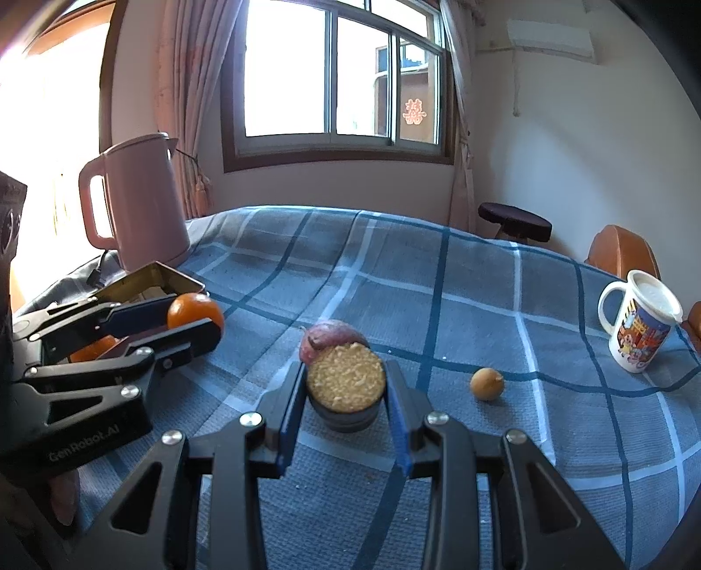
**Question:** Camera distance of the small tan round fruit at (487, 382) (inches)? Just the number.
**Answer:** 6.7

**Question:** Between pixel (182, 198) and pixel (345, 428), what's closest to the camera?
**Answer:** pixel (345, 428)

**Question:** What's the 3D distance pixel (152, 370) to the small tan round fruit at (487, 382) (inches)? Just the number.
**Answer:** 8.1

**Question:** Depth estimate for pixel (186, 121), please. [inches] Just the number.
**Answer:** 27.8

